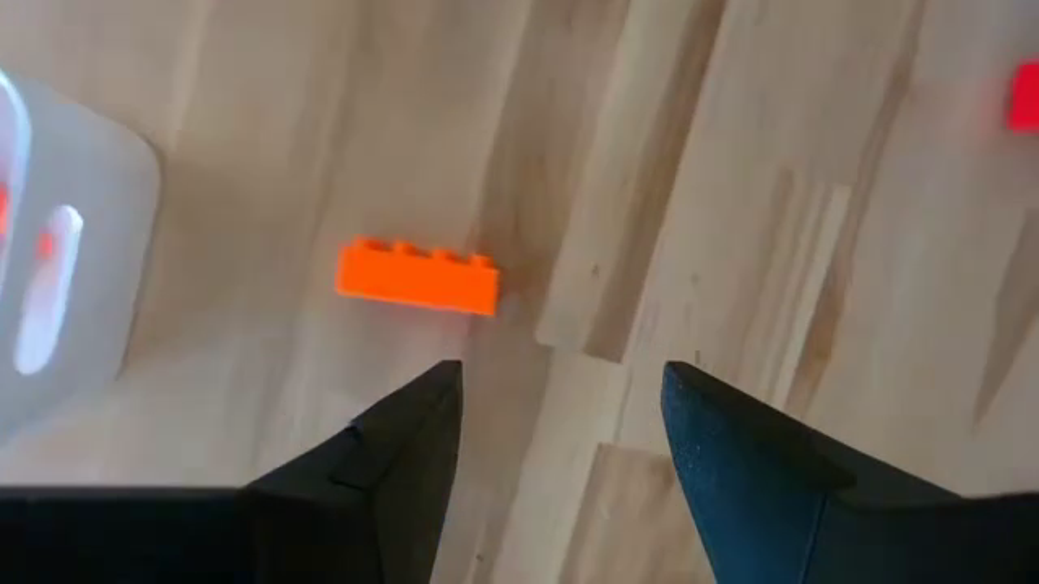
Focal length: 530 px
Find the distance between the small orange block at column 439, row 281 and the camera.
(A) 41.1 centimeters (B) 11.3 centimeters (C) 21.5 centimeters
(C)
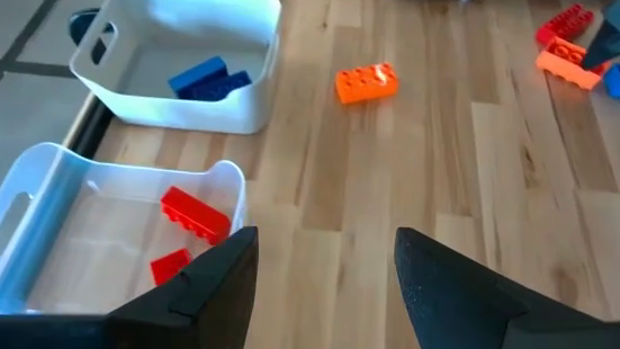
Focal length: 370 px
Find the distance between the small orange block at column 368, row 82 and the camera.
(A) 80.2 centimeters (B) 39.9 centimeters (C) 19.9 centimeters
(B)
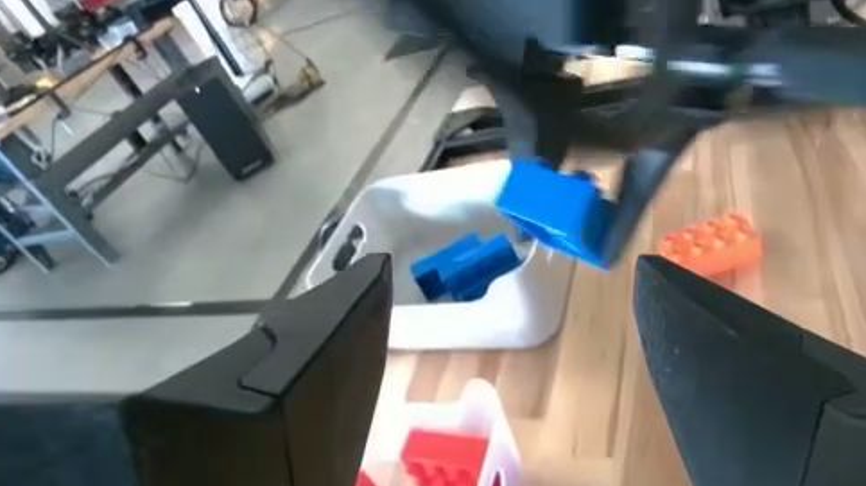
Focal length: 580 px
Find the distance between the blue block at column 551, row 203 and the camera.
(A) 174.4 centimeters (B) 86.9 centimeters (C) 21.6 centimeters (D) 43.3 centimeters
(C)
